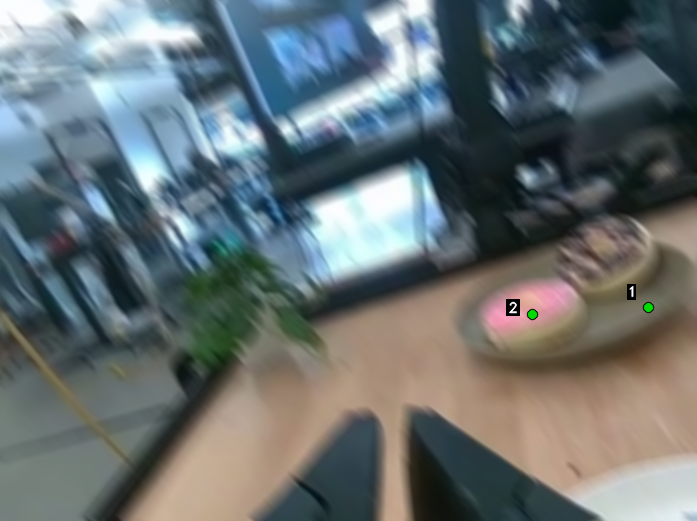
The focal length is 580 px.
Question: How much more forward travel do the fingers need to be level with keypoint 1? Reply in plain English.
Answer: 331 millimeters more.

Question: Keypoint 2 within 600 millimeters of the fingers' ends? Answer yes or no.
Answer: yes

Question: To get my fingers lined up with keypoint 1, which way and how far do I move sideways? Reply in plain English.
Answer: For keypoint 1: 237 millimeters right.

